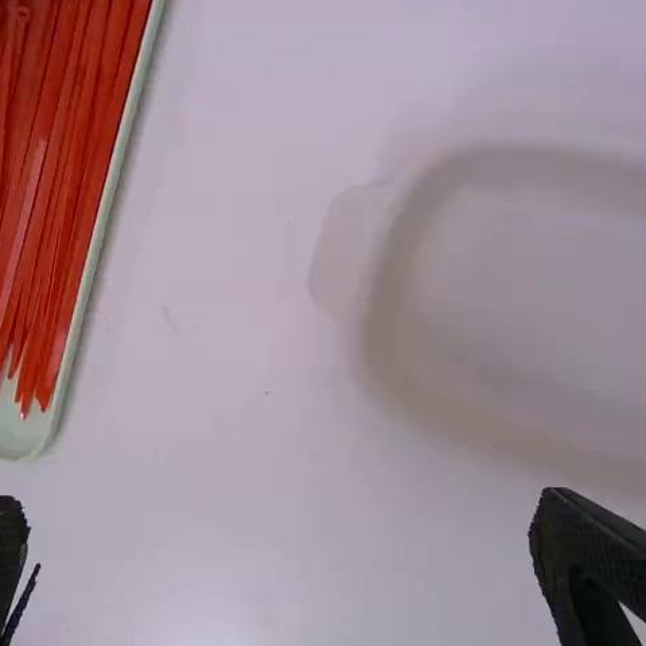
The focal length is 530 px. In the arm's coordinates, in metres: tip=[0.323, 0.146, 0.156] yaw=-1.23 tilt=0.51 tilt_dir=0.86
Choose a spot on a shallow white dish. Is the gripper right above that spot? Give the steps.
Shallow white dish: pixel (532, 303)
Spot straight below the gripper: (380, 389)
Offset right in the image ≈ 0.074 m
Offset up in the image ≈ 0.044 m
Image right, in the arm's axes = (cos(yaw), sin(yaw)) = (cos(-1.23), sin(-1.23)) = (0.334, -0.942)
Image up, in the arm's axes = (-sin(yaw), cos(yaw)) = (0.942, 0.334)
Move = offset right · image right + offset up · image up = 0.074 · (0.334, -0.942) + 0.044 · (0.942, 0.334) = (0.066, -0.055) m
Target = tip + move = (0.323, 0.146) + (0.066, -0.055) = (0.389, 0.091) m
Length of the move = √(0.066² + (-0.055)²) = 0.086 m
Lined up (within 0.02 m)? 0.086 ≥ 0.02, so no
